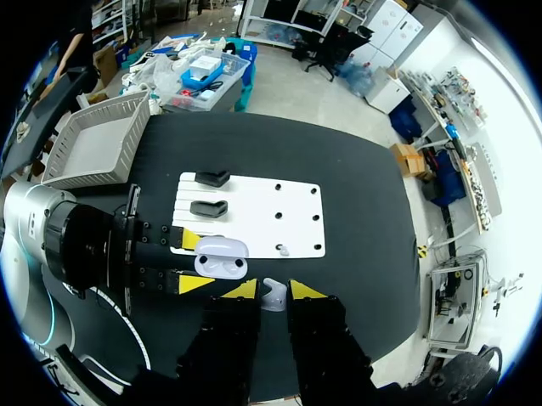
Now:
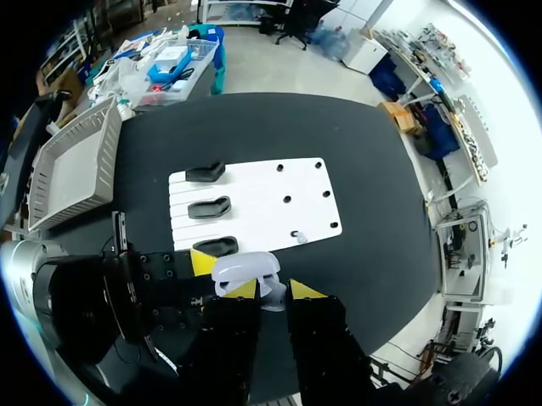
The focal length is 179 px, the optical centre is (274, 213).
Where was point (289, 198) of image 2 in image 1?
[280, 215]
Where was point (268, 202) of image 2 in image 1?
[261, 214]
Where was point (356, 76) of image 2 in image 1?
[375, 115]
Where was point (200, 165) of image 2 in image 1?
[209, 170]
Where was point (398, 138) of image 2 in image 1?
[399, 178]
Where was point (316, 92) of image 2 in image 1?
[334, 125]
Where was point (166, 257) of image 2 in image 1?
[164, 228]
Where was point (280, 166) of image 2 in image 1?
[278, 185]
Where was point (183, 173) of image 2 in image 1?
[193, 174]
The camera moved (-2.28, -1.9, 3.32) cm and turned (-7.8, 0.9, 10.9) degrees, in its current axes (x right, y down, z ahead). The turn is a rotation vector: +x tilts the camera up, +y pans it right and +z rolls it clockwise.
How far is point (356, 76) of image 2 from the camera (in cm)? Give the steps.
Match in image 1: (375, 115)
Lens distortion: too large to triangulate
Depth ≈ 179.4 cm
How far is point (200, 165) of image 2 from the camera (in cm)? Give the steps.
Match in image 1: (209, 170)
Lens distortion: too large to triangulate
Depth ≈ 29.8 cm
